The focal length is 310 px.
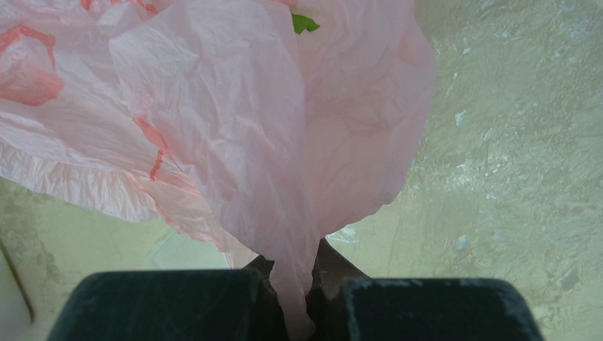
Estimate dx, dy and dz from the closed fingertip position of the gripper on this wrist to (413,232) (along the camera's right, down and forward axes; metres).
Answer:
(0.105, 0.030, 0.151)

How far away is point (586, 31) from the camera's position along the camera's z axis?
216 mm

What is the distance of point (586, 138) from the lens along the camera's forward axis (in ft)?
0.776

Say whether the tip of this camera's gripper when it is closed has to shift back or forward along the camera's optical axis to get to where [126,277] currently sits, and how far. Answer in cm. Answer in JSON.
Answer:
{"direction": "back", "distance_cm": 11.5}

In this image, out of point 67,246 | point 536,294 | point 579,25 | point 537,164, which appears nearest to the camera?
point 579,25

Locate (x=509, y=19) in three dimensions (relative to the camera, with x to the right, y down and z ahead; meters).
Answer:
(0.149, -0.114, 0.224)

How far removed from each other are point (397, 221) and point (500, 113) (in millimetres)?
128

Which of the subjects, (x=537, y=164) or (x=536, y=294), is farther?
(x=536, y=294)

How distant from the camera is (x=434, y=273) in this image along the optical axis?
307 millimetres

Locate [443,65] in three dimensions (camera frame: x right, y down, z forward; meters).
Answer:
(0.109, -0.087, 0.245)

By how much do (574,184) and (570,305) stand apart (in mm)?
121

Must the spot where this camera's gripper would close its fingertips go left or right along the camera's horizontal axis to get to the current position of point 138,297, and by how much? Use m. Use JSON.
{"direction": "left", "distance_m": 0.016}

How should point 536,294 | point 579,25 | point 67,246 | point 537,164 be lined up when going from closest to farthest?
point 579,25
point 537,164
point 536,294
point 67,246

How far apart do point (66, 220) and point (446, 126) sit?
49.5 centimetres

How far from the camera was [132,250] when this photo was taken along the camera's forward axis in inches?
16.17

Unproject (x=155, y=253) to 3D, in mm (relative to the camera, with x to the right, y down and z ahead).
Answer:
(-199, 104, 401)

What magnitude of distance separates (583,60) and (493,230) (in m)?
0.149

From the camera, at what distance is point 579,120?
0.767 feet

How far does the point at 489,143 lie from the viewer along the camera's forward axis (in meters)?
0.255

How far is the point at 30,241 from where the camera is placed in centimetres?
46.5

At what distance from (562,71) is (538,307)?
8.48 inches

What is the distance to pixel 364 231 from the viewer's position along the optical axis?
12.29 inches

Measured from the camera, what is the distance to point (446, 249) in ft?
0.970

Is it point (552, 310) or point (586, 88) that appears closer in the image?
point (586, 88)

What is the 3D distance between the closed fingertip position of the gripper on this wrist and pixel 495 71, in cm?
20.3

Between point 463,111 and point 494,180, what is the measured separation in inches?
2.62

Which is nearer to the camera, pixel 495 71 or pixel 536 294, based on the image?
pixel 495 71
